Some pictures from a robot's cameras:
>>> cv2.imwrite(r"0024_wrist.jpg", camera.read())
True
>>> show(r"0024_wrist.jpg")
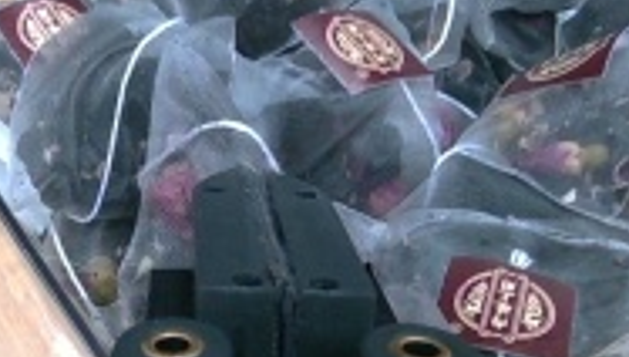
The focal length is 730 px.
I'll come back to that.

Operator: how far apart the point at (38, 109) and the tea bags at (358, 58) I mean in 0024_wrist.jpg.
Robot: around 6.0 cm
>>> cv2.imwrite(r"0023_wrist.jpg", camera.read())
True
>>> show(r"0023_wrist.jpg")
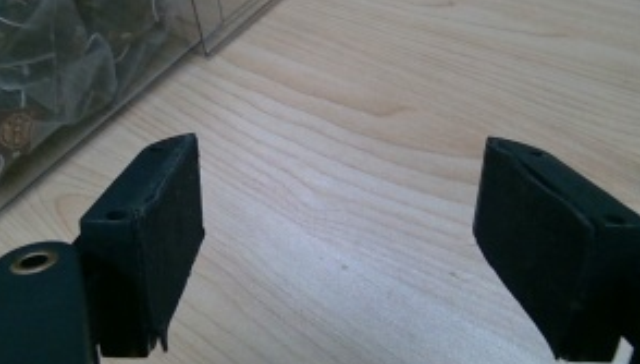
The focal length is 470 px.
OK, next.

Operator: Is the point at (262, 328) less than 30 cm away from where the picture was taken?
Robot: yes
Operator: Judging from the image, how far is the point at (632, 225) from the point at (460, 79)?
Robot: around 18.7 cm
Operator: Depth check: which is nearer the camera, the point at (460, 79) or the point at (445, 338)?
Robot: the point at (445, 338)
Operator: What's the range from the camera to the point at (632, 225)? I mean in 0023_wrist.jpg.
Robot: around 7.1 cm
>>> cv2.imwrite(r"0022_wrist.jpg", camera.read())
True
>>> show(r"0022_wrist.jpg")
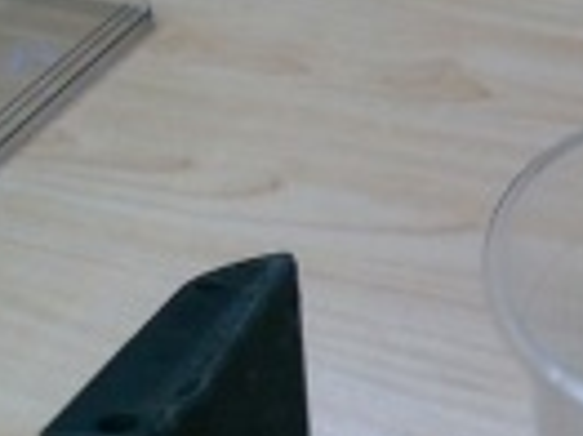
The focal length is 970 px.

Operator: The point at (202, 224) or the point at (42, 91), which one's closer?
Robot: the point at (202, 224)
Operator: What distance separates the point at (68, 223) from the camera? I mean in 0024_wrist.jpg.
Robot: around 13.0 cm
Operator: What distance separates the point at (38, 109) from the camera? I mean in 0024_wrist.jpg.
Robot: around 13.4 cm
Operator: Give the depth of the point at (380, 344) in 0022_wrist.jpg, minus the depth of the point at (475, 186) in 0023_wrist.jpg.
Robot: 5.1 cm
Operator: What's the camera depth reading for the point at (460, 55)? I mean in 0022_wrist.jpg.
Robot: around 35.0 cm
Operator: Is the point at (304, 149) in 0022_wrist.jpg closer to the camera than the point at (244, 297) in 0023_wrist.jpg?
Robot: no
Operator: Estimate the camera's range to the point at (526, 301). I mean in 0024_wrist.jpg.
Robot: around 12.2 cm
